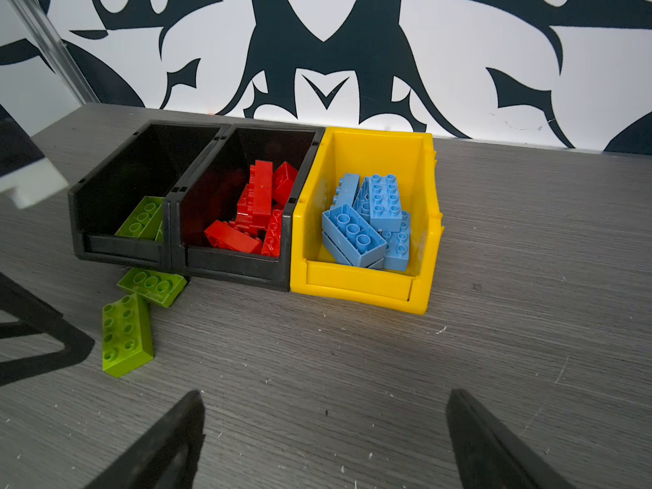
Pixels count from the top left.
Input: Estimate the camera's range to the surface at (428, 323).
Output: 25.1 centimeters.
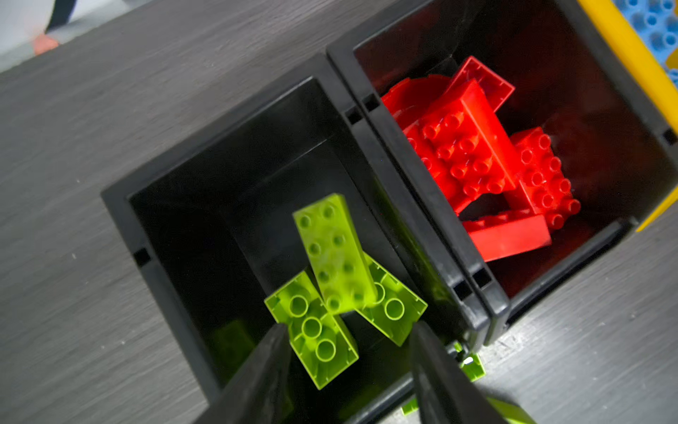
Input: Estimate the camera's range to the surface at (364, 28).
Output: 11.7 centimeters.
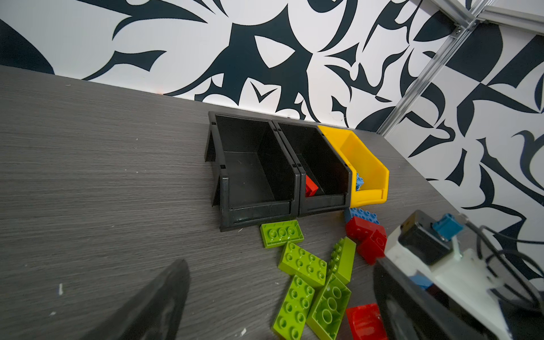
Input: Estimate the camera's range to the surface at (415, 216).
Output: 17.5 centimeters.
